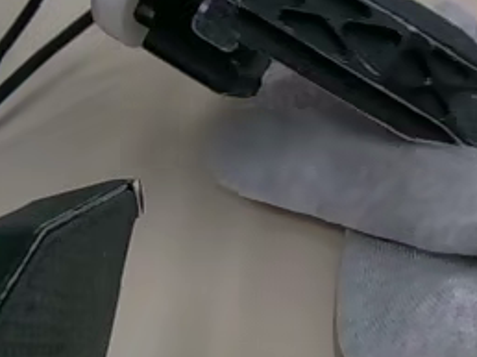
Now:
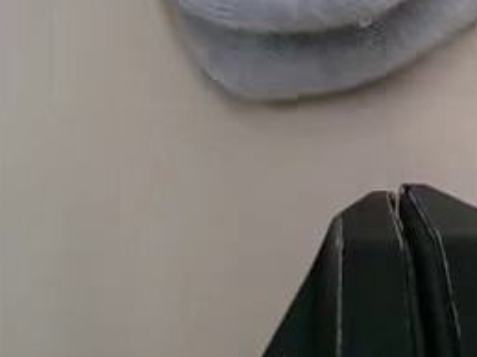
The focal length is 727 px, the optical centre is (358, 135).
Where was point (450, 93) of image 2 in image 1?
out of view
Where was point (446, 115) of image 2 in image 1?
out of view
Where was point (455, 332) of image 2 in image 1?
on the gripper
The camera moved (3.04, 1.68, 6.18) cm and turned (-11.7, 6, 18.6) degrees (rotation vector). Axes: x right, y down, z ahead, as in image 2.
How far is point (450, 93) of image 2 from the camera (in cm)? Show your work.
Match in image 1: out of view, so can't triangulate
Depth by eye ≈ 12.6 cm
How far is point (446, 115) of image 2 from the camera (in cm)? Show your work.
Match in image 1: out of view, so can't triangulate
Depth by eye ≈ 12.4 cm
